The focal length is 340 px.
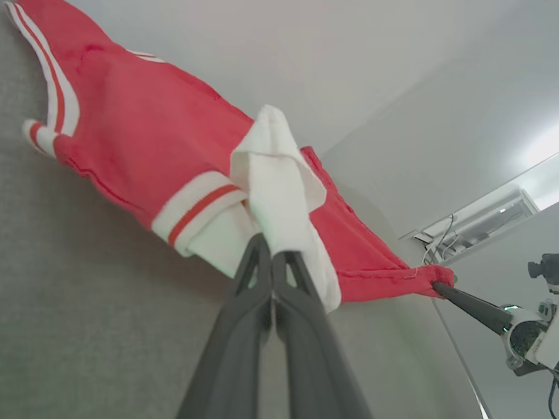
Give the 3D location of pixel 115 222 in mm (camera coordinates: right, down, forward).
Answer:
(-96, 8, 195)

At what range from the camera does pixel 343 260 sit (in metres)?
0.38

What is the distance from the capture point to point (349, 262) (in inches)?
14.99

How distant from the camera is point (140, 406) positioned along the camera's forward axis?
15.9cm

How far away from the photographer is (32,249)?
0.16 metres

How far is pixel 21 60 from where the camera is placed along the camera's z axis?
213 millimetres

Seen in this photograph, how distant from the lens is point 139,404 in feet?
0.52

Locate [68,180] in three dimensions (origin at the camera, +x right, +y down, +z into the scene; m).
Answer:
(-0.121, -0.017, 0.188)

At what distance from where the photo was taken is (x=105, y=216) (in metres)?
0.19

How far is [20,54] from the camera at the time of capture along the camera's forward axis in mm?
215

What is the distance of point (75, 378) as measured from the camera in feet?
0.47

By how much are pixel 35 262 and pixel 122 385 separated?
7.0 cm

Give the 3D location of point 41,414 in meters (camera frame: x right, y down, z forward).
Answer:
(-0.093, 0.080, 0.131)
